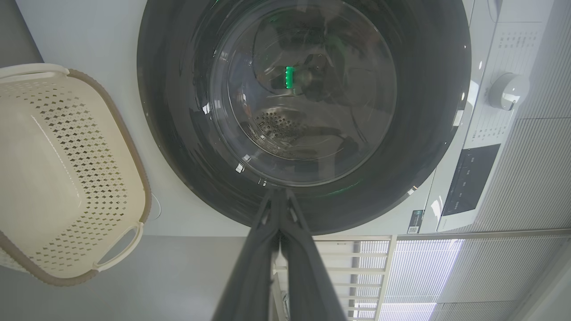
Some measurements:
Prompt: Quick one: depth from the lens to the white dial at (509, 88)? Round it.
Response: 32 cm.

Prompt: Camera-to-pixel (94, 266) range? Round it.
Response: 32 cm.

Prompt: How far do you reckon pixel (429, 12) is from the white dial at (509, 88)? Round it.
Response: 19 cm.

